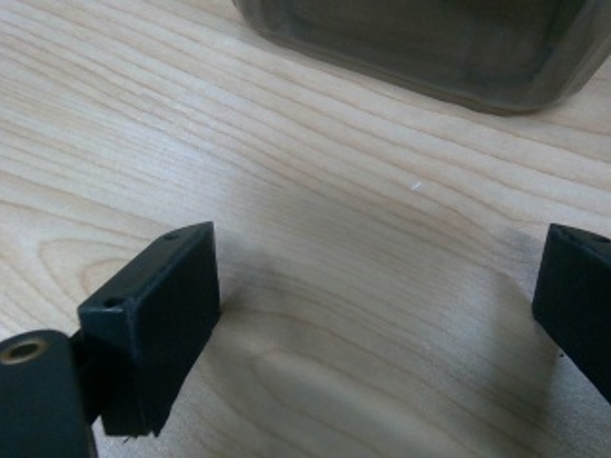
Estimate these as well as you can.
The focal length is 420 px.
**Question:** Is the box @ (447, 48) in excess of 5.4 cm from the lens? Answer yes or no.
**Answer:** Yes.

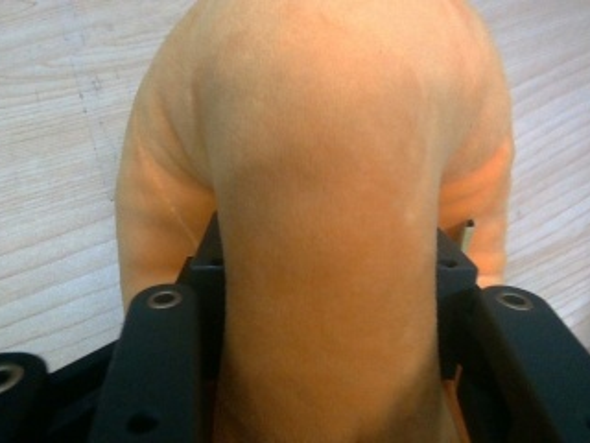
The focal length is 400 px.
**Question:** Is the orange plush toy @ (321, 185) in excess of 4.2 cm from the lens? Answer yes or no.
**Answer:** Yes.

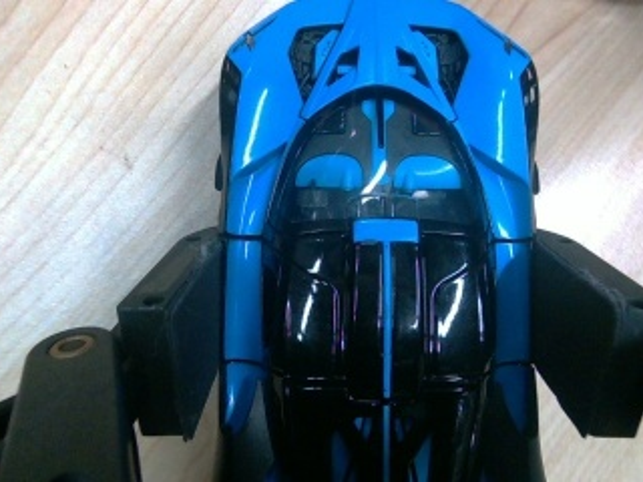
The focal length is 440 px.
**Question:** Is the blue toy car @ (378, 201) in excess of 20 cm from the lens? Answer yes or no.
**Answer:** No.

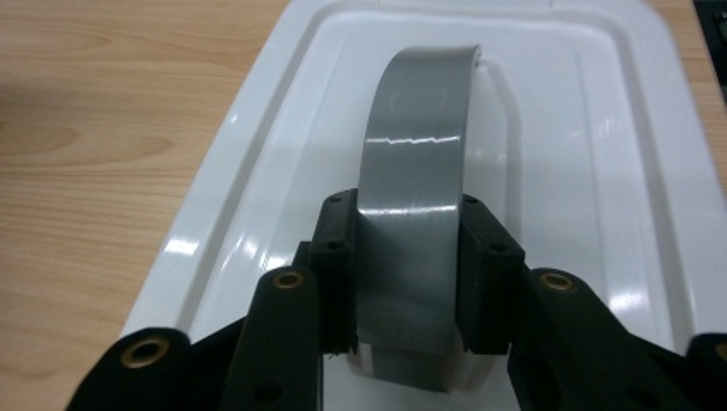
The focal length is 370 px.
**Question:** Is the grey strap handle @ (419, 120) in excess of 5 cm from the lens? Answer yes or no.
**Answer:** Yes.

